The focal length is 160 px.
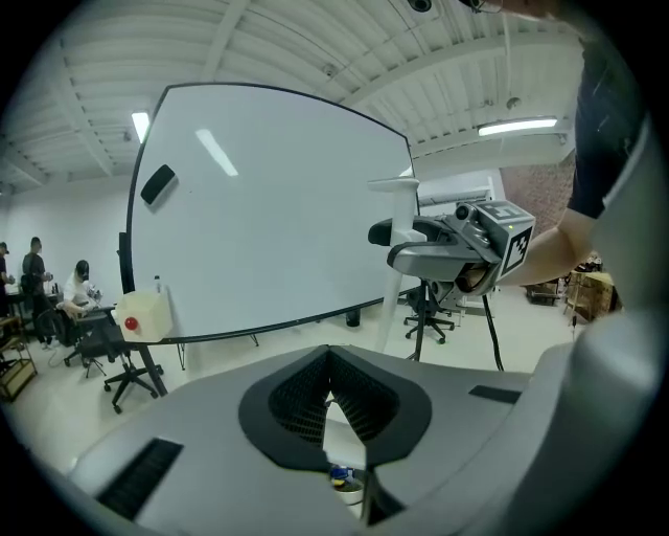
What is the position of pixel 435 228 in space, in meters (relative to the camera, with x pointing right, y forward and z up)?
(0.139, 0.182, 0.043)

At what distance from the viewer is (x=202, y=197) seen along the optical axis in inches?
13.60

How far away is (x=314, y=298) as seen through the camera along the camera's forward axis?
1.660 feet

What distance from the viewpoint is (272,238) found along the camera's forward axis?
1.450ft

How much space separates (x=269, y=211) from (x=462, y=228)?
450mm

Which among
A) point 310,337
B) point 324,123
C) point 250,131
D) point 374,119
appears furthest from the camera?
point 310,337

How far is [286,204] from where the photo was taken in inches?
18.05

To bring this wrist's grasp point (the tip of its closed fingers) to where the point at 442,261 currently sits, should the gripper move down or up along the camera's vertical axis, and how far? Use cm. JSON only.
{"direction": "up", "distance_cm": 5.3}

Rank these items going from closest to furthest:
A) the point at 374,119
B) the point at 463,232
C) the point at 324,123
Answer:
the point at 463,232 < the point at 324,123 < the point at 374,119

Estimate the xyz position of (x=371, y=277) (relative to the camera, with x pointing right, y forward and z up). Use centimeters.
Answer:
(17.0, 61.9, -6.7)

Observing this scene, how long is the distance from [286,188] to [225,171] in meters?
0.193

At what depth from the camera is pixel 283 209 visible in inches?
17.90

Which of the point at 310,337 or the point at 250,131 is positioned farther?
the point at 310,337

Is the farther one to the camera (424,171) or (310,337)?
(424,171)

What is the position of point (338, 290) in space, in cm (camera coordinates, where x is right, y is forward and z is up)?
(3.1, 54.8, -10.4)

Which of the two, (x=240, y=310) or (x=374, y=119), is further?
(x=374, y=119)

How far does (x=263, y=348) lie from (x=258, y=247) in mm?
1683

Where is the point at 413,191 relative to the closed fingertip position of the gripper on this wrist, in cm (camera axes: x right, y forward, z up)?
(7.9, 3.3, 12.6)

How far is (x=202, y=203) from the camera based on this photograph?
34.7 cm

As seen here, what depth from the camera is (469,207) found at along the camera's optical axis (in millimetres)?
149

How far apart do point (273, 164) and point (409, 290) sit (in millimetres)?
799

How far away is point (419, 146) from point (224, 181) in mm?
3258

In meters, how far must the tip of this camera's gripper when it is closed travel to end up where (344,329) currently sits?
2.102

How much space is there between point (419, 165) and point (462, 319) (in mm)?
2960

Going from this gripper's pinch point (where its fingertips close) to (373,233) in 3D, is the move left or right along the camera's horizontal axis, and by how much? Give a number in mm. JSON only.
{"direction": "right", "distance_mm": 48}

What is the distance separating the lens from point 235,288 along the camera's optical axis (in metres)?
0.397

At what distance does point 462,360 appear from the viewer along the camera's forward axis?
105.5 centimetres
